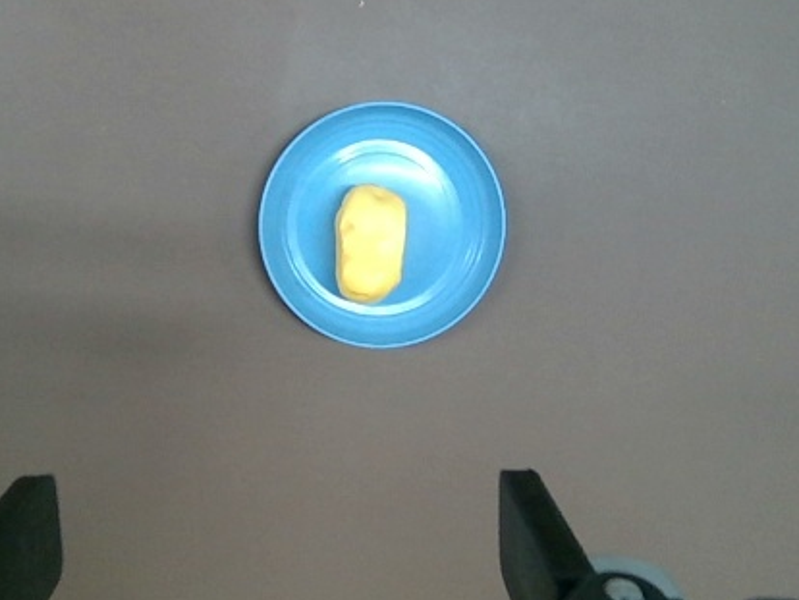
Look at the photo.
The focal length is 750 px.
Operator: How wide is the plate at 408,151, so I know how far to open the claw?
Robot: Approximately 0.197 m
